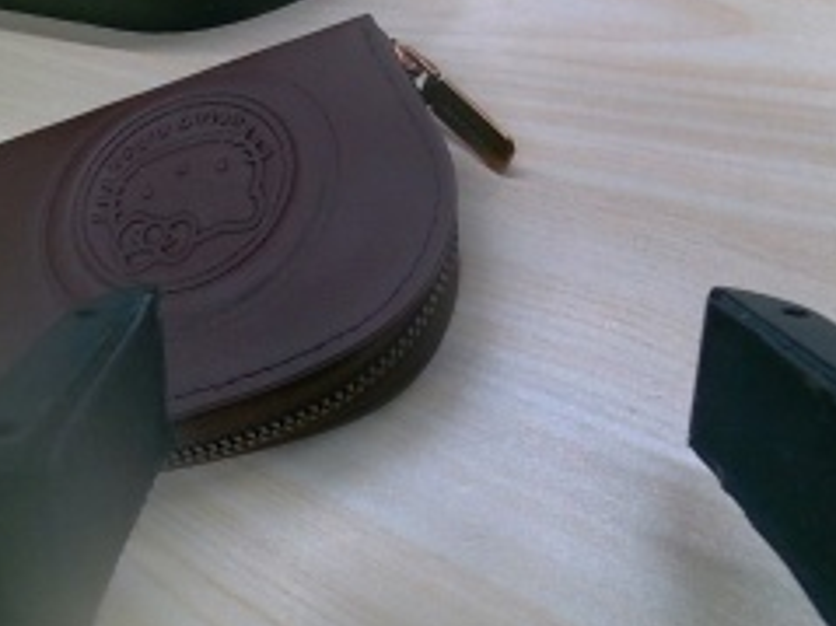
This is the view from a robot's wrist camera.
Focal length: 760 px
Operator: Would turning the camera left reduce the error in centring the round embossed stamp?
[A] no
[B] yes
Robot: [B]
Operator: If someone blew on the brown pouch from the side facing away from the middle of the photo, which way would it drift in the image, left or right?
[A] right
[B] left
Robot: [A]
